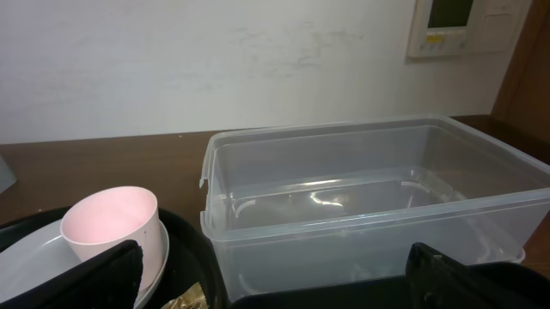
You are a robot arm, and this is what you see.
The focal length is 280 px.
> In image terms, is the pink cup seen at column 113, row 217 left of the end effector? Reply YES or NO.
YES.
> Give me the in-plane correction for aiming the gripper at the black tray seen at column 192, row 267. Give it in metres.
0.09 left / 0.16 down
> How far past the fingertips, in the pointing direction, is the black tray seen at column 192, row 267? Give it in metres. Just the number.
0.15
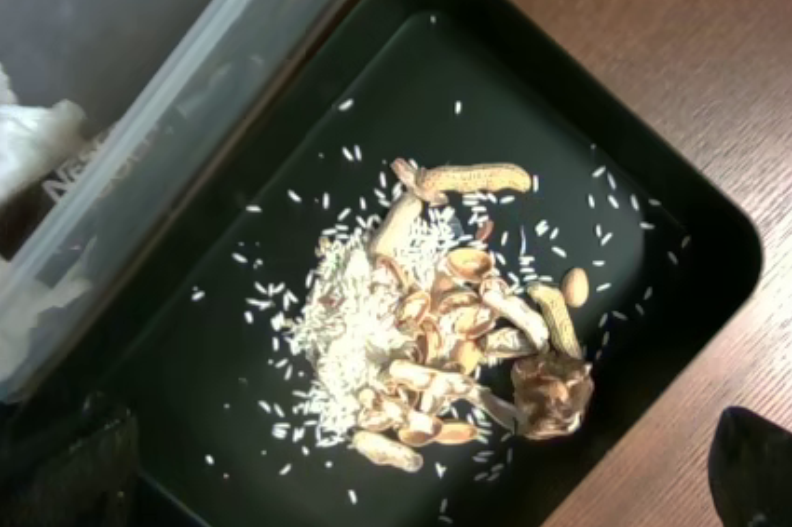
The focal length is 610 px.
> Give me the in-plane correction for aiming the gripper at the black tray seen at column 435, row 45. Give it in metres.
0.01 right / 0.03 up
> How far past the fingertips, in the pointing direction, is the black tray seen at column 435, row 45? Give it in metres. Just the number.
0.21
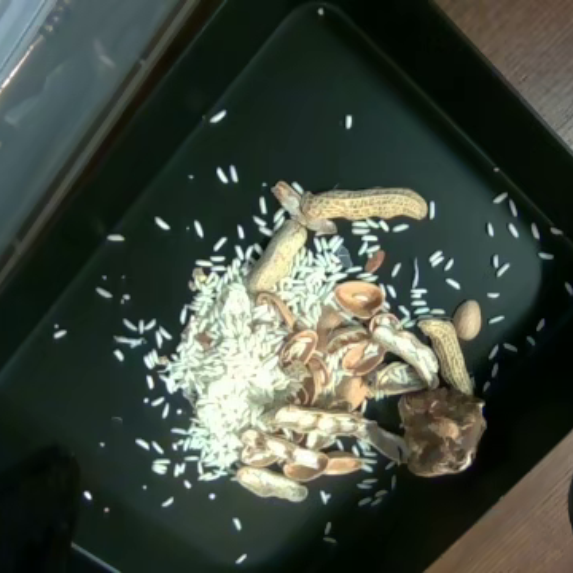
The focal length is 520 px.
> Give me the in-plane correction for aiming the gripper at the black tray seen at column 288, row 64. Give it in metres.
0.01 left / 0.07 up
> How far past the fingertips, in the pointing direction, is the black tray seen at column 288, row 64? Give it in metres. Just the number.
0.14
